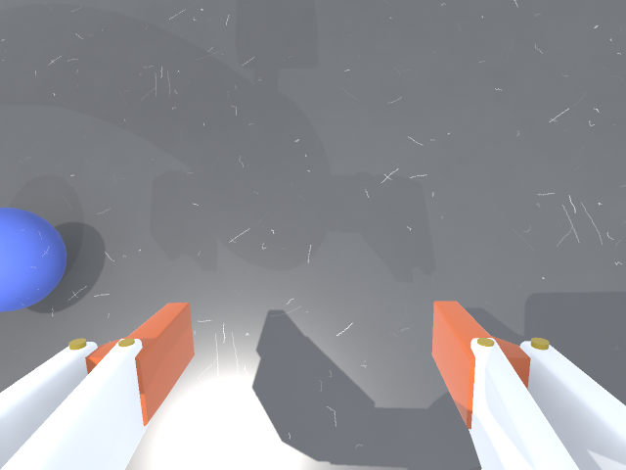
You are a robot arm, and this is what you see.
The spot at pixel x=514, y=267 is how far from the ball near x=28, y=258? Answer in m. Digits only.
0.247
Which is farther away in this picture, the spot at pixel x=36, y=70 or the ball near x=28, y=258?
spot at pixel x=36, y=70
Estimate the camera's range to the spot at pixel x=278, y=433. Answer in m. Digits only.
0.199
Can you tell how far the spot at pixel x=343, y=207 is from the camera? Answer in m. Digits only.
0.237
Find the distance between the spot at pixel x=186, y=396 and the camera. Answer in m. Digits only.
0.213
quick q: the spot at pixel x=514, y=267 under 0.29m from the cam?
Yes
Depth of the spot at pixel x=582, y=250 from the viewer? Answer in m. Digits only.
0.208
